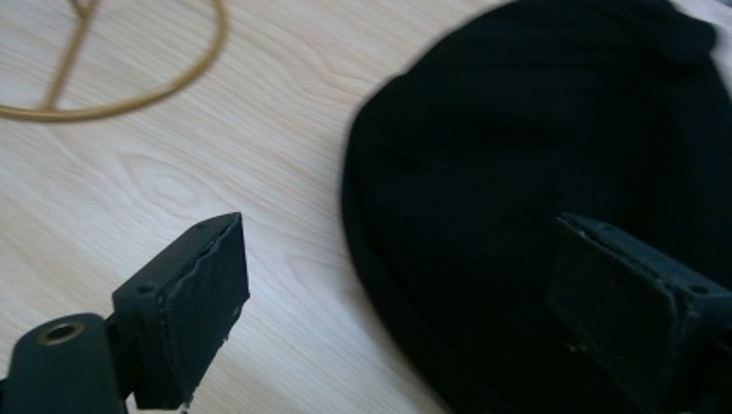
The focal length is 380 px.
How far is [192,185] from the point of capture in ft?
0.599

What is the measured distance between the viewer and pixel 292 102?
0.718 feet

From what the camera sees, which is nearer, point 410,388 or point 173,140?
point 410,388

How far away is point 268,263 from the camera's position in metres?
0.170

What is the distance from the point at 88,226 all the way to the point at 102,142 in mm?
47

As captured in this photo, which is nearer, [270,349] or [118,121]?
[270,349]

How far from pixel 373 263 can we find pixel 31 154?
0.170 m

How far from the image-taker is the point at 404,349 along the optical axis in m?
0.155

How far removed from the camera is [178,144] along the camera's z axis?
0.192 metres

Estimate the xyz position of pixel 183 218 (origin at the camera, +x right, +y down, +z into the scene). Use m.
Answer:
(-0.084, 0.005, 0.174)

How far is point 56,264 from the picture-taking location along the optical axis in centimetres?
15.4

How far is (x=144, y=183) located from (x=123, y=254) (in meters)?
0.036

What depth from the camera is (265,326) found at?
156 millimetres

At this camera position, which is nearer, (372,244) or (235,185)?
(372,244)

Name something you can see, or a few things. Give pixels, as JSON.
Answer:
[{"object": "cap", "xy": [551, 163]}]

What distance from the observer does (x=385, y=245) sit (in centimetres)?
15.1

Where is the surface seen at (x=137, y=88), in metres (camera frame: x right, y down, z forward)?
(-0.125, -0.065, 0.205)

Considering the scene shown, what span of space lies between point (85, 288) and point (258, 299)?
2.71 inches
